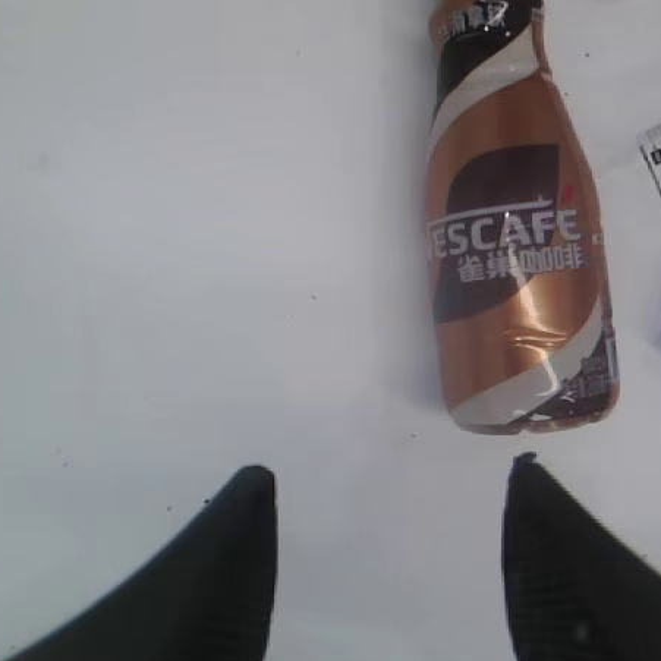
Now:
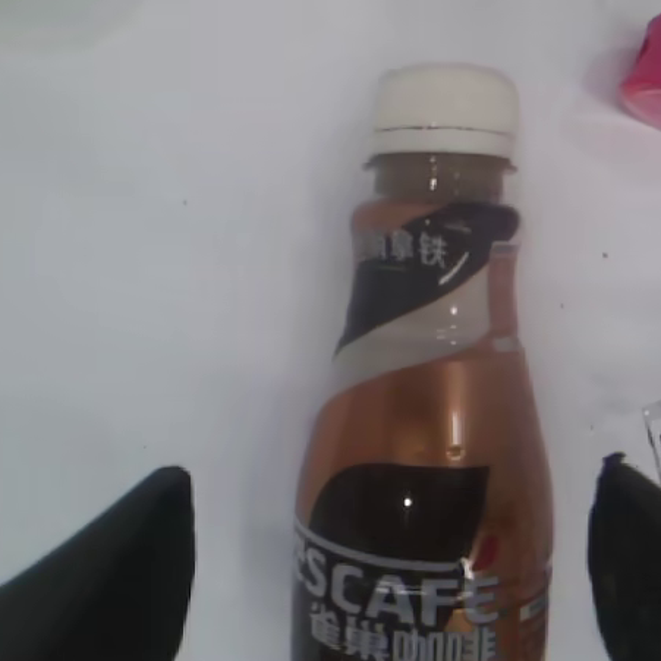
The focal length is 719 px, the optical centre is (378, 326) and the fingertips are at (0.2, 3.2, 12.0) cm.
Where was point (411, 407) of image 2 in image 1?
[502, 113]
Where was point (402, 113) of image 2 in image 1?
out of view
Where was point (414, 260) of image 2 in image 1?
[484, 25]
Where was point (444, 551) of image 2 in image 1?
[542, 194]
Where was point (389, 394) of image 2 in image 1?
[486, 110]
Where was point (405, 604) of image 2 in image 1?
[523, 232]
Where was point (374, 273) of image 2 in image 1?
[458, 43]
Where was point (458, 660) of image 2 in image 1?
[562, 264]
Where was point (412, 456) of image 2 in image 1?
[509, 141]
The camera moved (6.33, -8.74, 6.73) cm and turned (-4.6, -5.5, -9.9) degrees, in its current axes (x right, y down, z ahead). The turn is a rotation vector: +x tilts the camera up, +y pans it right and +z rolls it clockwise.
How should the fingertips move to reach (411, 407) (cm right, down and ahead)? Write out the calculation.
Match in image 1: (502, 113)
Lens distortion: small
Without the rotation = (502, 113) rotated by (4.6, 5.5, 9.9) degrees = (621, 75)
Shift in y = 75 − 407 = -332 px
Pixels from centre = 75 − 326 = -251 px
Depth = (focal length × move down − pixels from centre × move ahead) ÷ shift = (719 × (-8.74) − (-251) × 6.73) ÷ (-332) = (-6284.06 − (-1689.23)) ÷ (-332) = -4594.83 ÷ (-332) = 13.8 cm
Right of the camera = (x − centre x) × depth ÷ focal length = (411 − 378) × 13.8 ÷ 719 = 0.6 cm
Down from the camera = (y − centre y) × depth ÷ focal length = (407 − 326) × 13.8 ÷ 719 = 1.6 cm
From the fingertips = (right, down, depth) − fingertips = (0.6, 1.6, 13.8) − (0.2, 3.2, 12.0) = (0.4, -1.6, 1.8) cm
Between the fingers? no
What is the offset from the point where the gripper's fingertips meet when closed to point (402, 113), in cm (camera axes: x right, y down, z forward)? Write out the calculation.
Match in image 1: out of view, so can't triangulate
Depth ≈ 14.3 cm
Right of the camera = (x − centre x) × depth ÷ focal length = (402 − 378) × 14.3 ÷ 719 = 0.5 cm
Down from the camera = (y − centre y) × depth ÷ focal length = (113 − 326) × 14.3 ÷ 719 = -4.2 cm
From the fingertips = (right, down, depth) − fingertips = (0.5, -4.2, 14.3) − (0.2, 3.2, 12.0) = (0.3, -7.4, 2.3) cm
Between the fingers? no
